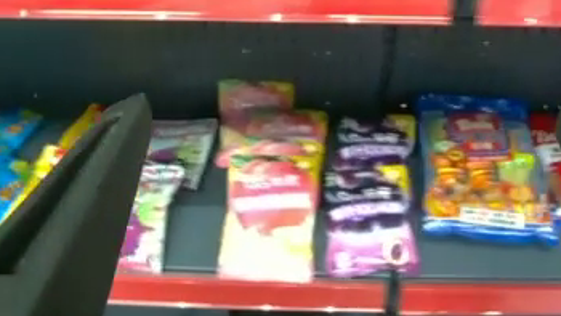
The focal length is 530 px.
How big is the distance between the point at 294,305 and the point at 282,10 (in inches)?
16.37

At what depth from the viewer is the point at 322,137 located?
29.38 inches

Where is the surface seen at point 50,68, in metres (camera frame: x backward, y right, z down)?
(-0.810, -0.341, -0.134)

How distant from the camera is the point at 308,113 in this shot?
782mm

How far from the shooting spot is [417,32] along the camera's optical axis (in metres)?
0.71

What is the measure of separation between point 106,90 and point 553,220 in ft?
2.18

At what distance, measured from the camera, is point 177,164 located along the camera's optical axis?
2.417 feet

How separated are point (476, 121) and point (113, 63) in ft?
1.75

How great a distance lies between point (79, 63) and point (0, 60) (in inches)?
4.62

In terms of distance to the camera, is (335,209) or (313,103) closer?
(335,209)

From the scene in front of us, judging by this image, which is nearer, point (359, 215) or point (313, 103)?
point (359, 215)

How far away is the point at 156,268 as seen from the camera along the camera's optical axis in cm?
64.3

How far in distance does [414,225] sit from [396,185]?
2.36 inches

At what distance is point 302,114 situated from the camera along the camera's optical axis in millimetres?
780

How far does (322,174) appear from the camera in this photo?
28.12 inches

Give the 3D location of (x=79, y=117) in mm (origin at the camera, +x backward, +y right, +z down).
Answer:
(-828, -305, -61)

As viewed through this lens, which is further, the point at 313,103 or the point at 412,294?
the point at 313,103

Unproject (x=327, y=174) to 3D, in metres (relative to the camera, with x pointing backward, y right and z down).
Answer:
(-0.712, 0.066, 0.022)

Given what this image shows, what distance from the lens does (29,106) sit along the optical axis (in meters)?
0.85

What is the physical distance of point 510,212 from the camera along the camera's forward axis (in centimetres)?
63.3

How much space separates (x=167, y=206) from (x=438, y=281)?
1.133 ft
